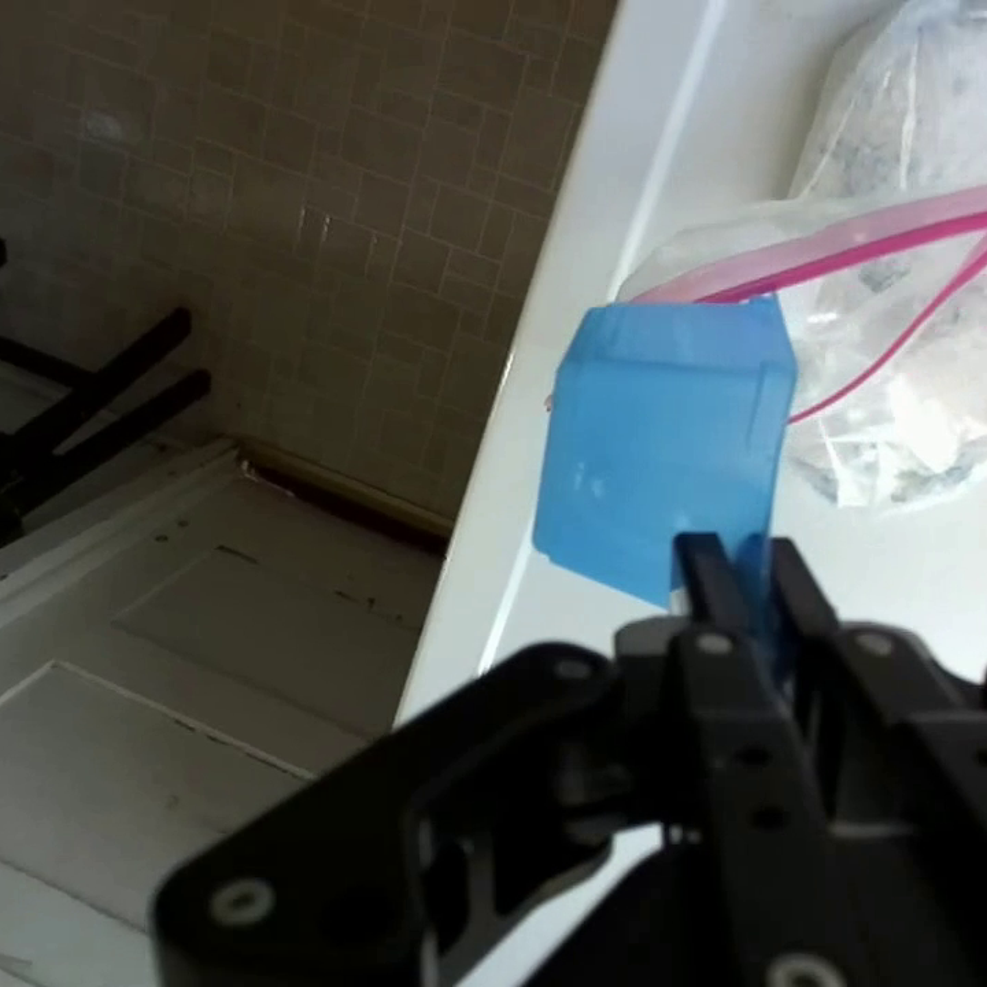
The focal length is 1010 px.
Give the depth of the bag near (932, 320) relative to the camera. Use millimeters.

391 millimeters

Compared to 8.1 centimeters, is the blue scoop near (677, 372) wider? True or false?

false

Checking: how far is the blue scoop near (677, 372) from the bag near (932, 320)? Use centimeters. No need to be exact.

26 centimeters

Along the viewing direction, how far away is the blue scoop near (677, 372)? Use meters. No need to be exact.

0.16 meters

